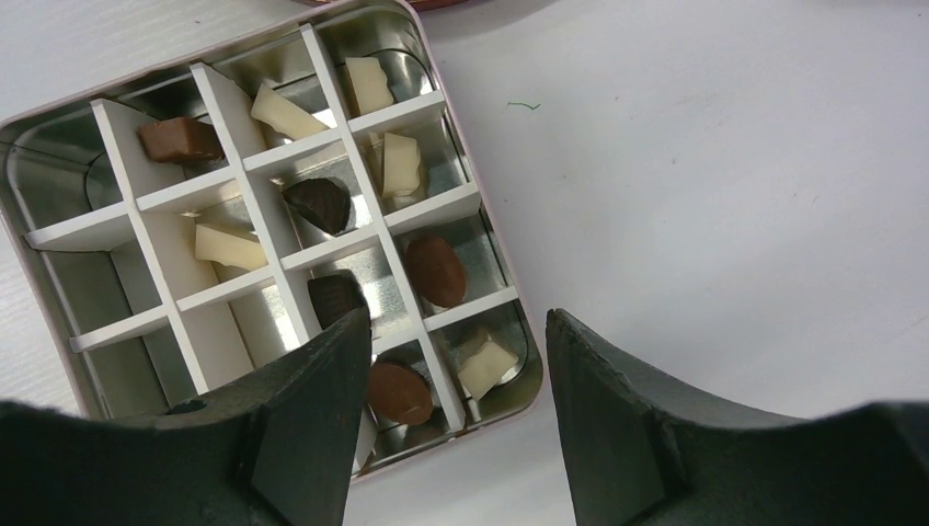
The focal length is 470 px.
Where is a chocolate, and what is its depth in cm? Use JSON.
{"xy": [179, 139], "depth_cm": 20.0}
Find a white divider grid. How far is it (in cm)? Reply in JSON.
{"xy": [162, 196], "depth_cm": 18.8}
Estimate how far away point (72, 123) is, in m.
0.19
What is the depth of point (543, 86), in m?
0.24
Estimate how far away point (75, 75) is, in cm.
23.6
